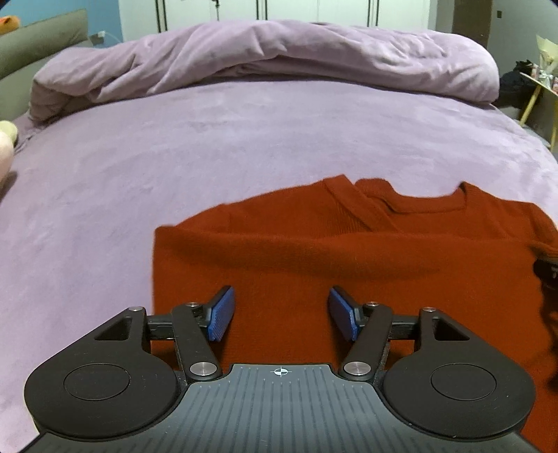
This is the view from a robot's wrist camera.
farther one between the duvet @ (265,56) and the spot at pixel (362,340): The duvet @ (265,56)
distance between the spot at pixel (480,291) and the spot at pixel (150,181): 333 millimetres
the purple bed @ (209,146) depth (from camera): 315 millimetres
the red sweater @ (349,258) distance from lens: 170 millimetres
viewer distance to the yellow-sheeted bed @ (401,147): Not found
